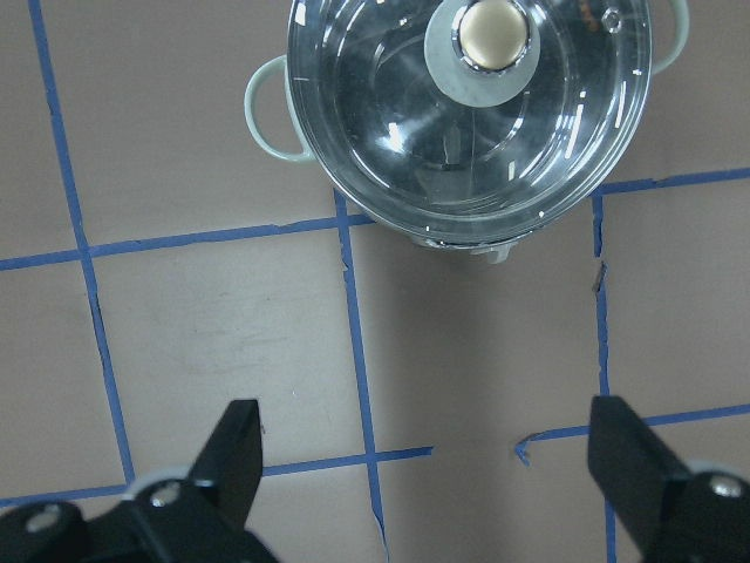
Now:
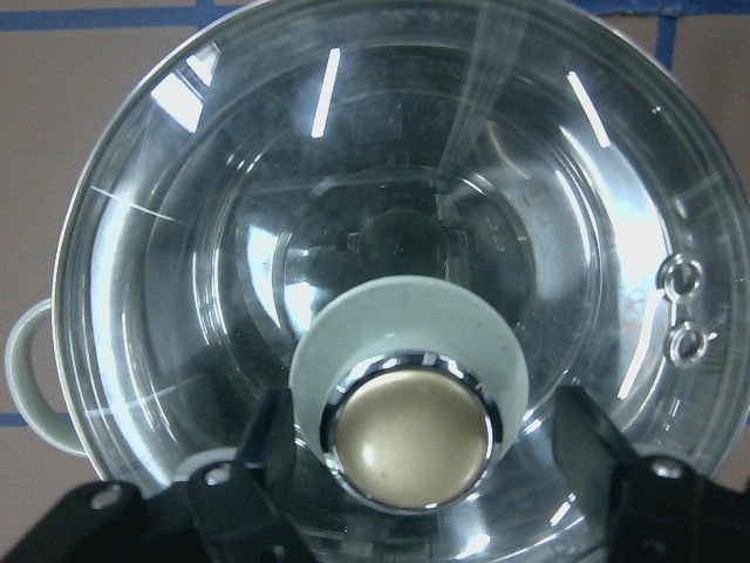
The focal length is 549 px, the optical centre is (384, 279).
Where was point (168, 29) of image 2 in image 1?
out of view
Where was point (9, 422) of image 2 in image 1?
[177, 244]
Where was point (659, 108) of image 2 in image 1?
out of view
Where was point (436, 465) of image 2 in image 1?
[506, 39]
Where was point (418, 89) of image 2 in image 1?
out of view
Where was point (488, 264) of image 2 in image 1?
hidden
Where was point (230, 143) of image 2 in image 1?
out of view
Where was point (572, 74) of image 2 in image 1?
out of view
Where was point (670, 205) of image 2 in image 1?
out of view
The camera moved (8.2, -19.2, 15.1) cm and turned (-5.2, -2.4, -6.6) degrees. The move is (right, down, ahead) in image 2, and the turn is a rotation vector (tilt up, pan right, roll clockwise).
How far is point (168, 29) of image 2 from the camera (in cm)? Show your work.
In image 1: out of view, so can't triangulate
Estimated depth ≈ 29.2 cm
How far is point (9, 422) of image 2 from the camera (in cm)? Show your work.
In image 1: (177, 244)
Lens distortion: small
Without the rotation = (177, 244) rotated by (5.2, 2.4, 6.6) degrees = (209, 172)
Shift in y = 172 − 422 = -250 px
Pixels from centre = 172 − 279 = -107 px
Depth = (focal length × move down − pixels from centre × move ahead) / shift = (549 × (-19.2) − (-107) × 15.1) / (-250) = (-10540.8 − (-1615.7)) / (-250) = -8925.1 / (-250) = 35.7 cm
